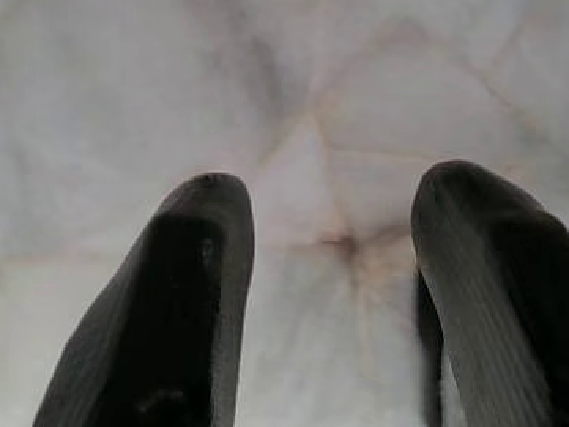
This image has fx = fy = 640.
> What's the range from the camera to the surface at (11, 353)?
27.0 in
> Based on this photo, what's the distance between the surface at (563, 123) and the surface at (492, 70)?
3.6 in
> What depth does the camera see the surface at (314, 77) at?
26.4 in
